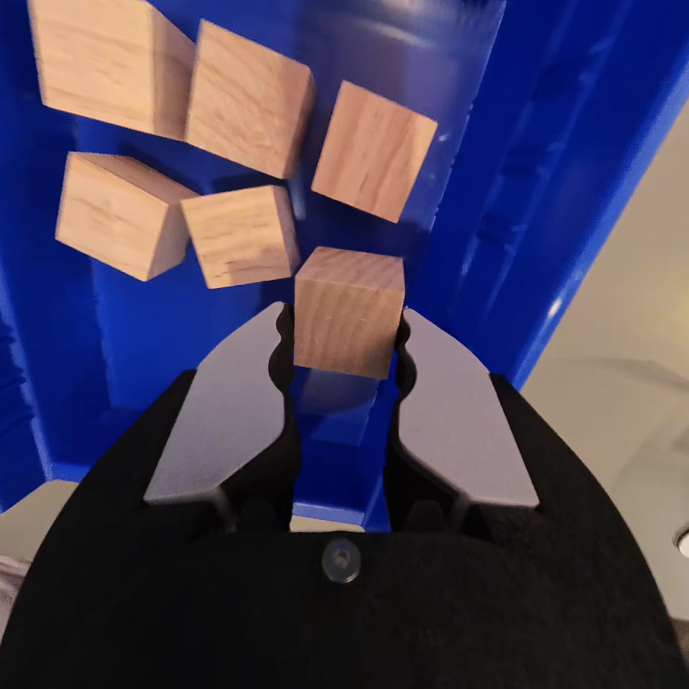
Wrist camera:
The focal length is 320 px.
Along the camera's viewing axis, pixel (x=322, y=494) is 0.21 m out.
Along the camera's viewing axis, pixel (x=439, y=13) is 0.13 m out.
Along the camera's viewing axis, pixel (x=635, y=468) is 0.31 m out.
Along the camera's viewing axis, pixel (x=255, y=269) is 0.14 m out.
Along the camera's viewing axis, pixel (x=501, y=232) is 0.11 m out.
